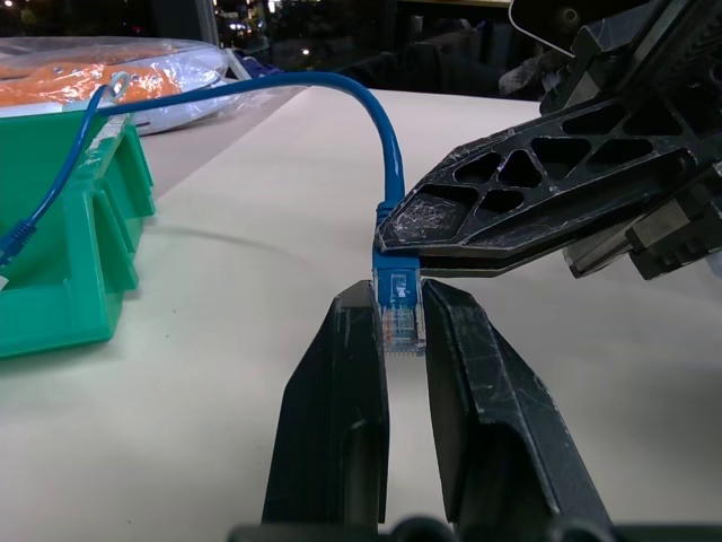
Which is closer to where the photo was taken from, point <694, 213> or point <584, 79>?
Point <694, 213>
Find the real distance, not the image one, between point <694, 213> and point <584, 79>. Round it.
About 0.05m
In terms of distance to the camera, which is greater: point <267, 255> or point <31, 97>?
Point <31, 97>
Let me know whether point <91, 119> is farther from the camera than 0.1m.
Yes
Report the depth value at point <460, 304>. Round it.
About 0.08m
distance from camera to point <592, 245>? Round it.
About 0.13m
